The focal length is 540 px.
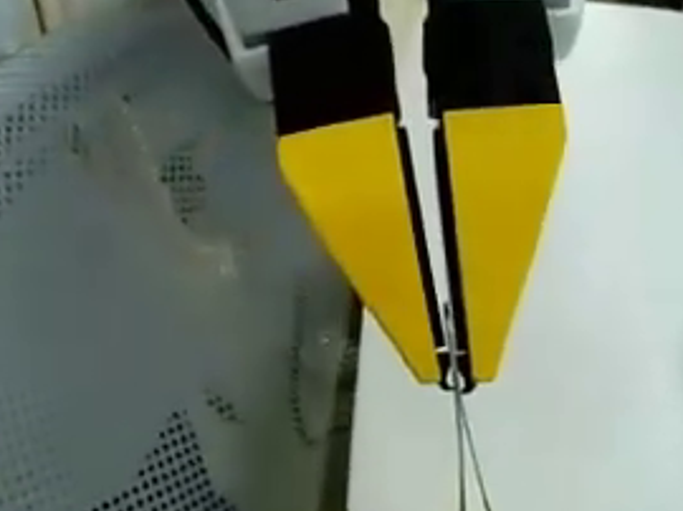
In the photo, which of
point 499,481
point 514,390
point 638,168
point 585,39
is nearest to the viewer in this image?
point 499,481

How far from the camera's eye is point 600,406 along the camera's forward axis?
17.2 cm

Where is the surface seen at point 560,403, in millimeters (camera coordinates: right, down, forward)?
(78, 54, 177)

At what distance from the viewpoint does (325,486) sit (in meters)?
0.205

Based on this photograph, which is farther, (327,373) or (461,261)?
(327,373)

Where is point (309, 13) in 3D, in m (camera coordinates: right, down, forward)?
(-0.008, -0.045, 0.094)

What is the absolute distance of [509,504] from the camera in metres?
0.153

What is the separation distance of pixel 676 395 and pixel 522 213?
141 mm

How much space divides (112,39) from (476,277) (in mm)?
177

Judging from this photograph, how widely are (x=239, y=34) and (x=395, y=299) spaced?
6.0 cm

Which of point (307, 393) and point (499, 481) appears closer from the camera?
point (499, 481)

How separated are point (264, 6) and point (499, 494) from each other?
6.10 inches

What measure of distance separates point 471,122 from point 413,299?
0.103ft

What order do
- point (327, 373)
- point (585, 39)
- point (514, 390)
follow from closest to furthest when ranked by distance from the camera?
point (514, 390) → point (327, 373) → point (585, 39)

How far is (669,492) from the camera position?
140 mm

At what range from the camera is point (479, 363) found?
0.085 meters

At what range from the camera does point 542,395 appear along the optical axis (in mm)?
181

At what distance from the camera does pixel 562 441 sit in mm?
165

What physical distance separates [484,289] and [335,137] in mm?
36

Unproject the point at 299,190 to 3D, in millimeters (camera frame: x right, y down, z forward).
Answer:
(-7, -11, 90)

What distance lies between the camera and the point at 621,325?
198 millimetres

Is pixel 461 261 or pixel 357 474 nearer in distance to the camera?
pixel 461 261

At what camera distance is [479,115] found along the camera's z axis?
0.086m
